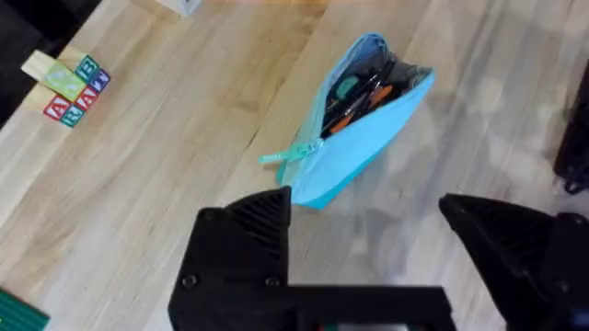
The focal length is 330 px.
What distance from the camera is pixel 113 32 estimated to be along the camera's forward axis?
502 mm

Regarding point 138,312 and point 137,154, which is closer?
point 138,312

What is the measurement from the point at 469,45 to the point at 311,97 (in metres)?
0.250

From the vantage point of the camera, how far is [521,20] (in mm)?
507

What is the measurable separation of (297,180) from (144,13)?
14.45 inches

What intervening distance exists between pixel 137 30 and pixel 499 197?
563 millimetres

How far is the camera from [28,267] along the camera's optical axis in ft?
1.369

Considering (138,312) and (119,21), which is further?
(119,21)

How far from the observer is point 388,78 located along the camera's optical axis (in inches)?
17.49

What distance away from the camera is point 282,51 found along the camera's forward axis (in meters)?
0.493

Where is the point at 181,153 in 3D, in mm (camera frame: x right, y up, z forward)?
(-149, 21, 453)

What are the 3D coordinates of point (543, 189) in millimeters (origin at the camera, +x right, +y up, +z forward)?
(332, -28, 441)

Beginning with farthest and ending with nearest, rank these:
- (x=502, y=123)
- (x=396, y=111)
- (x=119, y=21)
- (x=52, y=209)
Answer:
(x=119, y=21) > (x=502, y=123) > (x=52, y=209) > (x=396, y=111)

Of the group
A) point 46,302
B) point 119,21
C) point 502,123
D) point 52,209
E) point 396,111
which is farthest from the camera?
point 119,21

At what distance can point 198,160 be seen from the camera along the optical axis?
451mm

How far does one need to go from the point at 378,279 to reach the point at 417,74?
0.858 feet

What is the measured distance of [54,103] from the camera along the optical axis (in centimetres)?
41.9

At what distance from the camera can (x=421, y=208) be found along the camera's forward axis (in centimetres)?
43.4

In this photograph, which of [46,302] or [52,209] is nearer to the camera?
[46,302]

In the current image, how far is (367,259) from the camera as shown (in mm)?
417

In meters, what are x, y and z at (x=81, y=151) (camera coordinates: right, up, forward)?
(-0.286, 0.024, 0.455)

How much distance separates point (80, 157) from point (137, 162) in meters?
0.079

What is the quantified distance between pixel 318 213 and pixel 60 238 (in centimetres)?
33.1
